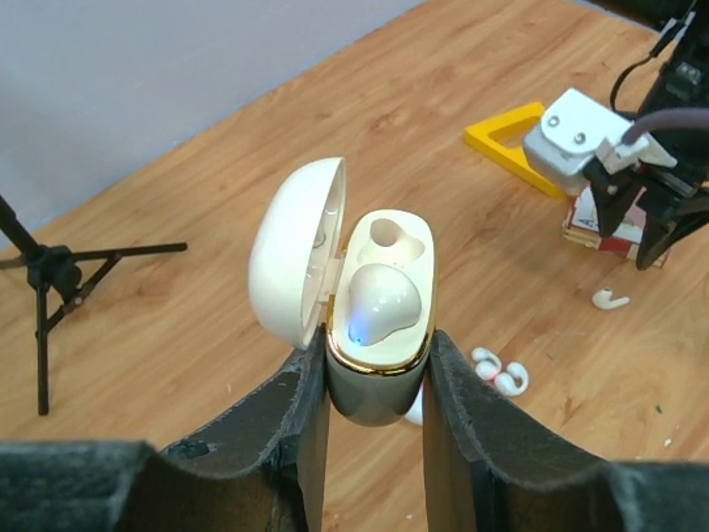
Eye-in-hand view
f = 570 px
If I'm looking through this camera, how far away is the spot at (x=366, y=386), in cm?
Estimated at 11.3 cm.
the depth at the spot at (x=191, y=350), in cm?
Maybe 48.7 cm.
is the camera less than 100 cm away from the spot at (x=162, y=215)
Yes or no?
Yes
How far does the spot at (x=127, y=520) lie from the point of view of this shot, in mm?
It's roughly 33 mm from the lens.
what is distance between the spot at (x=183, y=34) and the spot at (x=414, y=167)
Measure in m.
My estimate is 0.276 m.
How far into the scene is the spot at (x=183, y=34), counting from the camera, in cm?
That's 59.5 cm.
